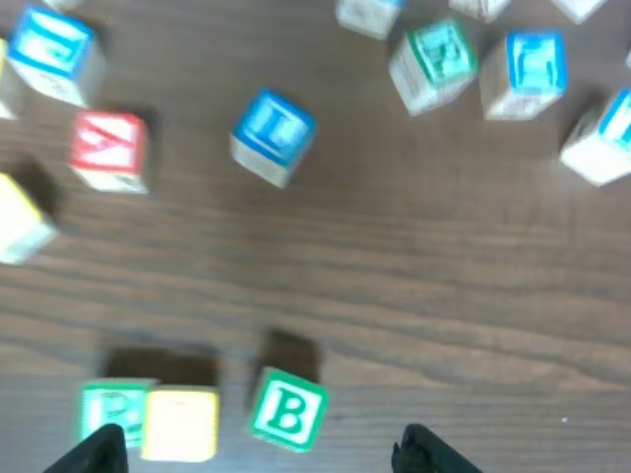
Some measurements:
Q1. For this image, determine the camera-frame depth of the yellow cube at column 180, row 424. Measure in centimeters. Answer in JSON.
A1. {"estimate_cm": 22.3}

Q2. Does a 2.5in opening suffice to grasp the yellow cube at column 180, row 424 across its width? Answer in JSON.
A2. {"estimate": true}

